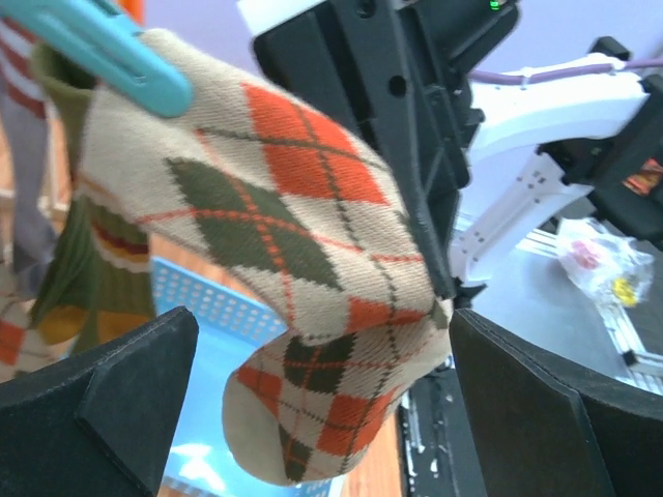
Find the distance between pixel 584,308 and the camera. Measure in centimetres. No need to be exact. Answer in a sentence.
Looking through the camera, pixel 584,308 is about 94 cm away.
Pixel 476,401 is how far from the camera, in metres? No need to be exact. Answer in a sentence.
The camera sees pixel 476,401 at a depth of 0.12 m.
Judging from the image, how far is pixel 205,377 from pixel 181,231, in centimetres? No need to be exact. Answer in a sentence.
From pixel 205,377 to pixel 181,231 it is 46 cm.
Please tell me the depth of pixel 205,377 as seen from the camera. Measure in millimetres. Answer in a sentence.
Pixel 205,377 is at a depth of 536 mm.
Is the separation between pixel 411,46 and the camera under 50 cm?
Yep
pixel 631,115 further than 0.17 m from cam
Yep
